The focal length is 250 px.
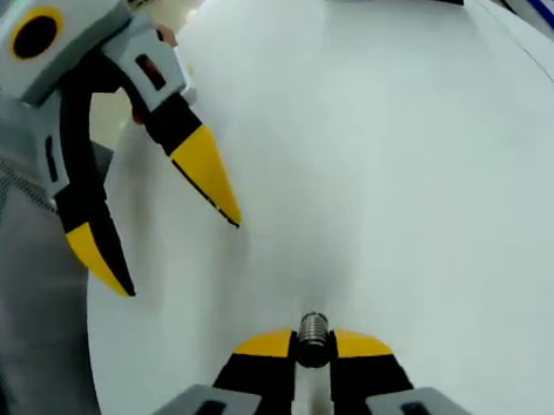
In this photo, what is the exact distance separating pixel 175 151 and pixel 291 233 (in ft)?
0.294

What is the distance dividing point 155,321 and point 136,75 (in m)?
0.163

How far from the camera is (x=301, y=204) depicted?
16.4 centimetres

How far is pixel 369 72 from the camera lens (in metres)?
0.187

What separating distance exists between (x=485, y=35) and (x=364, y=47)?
0.225 meters

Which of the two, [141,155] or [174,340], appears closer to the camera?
[174,340]

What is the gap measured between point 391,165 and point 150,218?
0.612 ft

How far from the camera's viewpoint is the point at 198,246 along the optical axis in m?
0.167

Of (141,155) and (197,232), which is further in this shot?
(141,155)

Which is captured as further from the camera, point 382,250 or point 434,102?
point 434,102

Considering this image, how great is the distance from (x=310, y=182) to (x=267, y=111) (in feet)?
0.229

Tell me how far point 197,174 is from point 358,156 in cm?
11.3

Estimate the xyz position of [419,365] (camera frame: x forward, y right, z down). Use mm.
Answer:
(124, 94, 110)

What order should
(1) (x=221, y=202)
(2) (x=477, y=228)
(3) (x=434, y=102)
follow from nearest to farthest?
1. (1) (x=221, y=202)
2. (2) (x=477, y=228)
3. (3) (x=434, y=102)

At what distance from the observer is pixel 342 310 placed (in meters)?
0.143

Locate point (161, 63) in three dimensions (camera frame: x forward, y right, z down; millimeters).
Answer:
(96, -59, -69)

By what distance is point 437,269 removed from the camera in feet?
0.457

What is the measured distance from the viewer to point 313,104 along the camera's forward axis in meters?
0.184

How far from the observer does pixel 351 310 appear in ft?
0.466

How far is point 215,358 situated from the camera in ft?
0.478

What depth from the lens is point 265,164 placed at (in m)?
0.175

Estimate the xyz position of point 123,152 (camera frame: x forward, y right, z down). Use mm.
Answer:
(201, -149, -52)

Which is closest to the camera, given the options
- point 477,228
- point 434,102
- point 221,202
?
point 221,202
